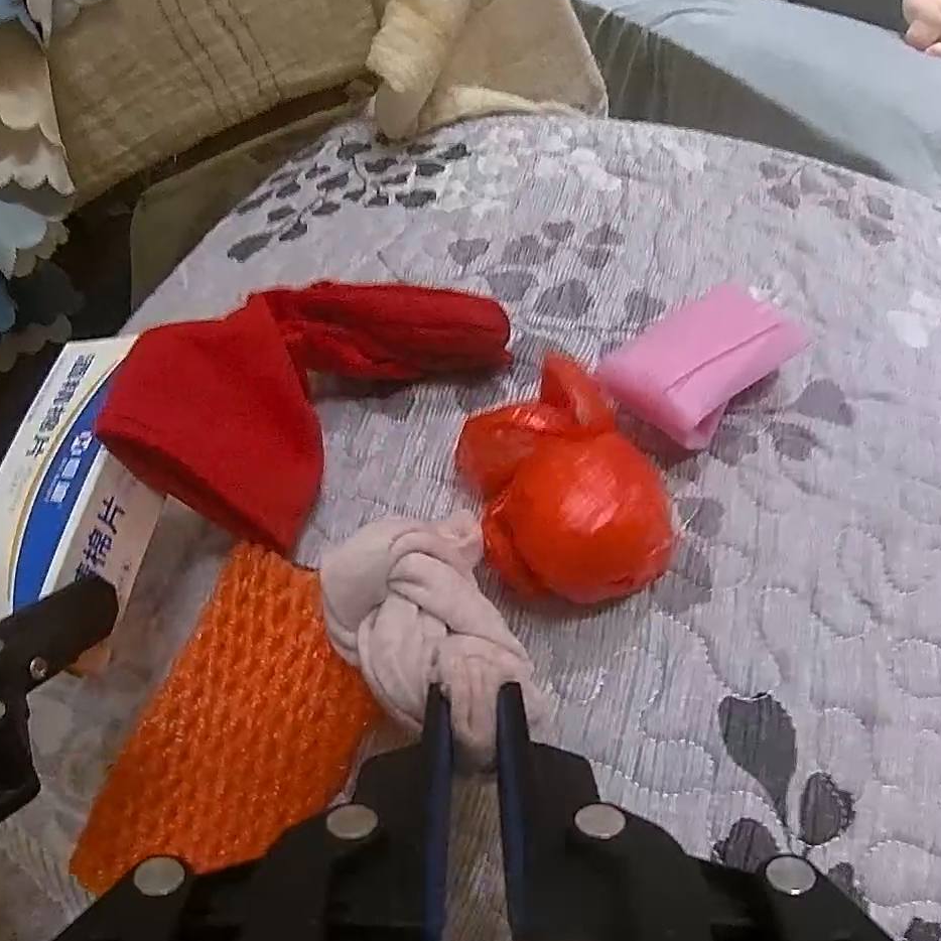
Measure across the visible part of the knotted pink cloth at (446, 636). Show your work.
True span ~ 3.5 cm
Endpoints: (359, 670), (502, 616)
Span in the image = sqrt((502 - 359)**2 + (670 - 616)**2) = 153 px
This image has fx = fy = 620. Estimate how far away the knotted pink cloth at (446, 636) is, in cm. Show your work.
Distance = focal length * true span / span in the image = 620 * 3.5 / 153 = 14.2 cm
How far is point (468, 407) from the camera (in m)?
0.231
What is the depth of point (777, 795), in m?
0.150
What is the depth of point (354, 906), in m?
0.067
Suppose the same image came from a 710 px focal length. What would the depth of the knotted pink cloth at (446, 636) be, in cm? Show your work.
Distance = focal length * true span / span in the image = 710 * 3.5 / 153 = 16.2 cm
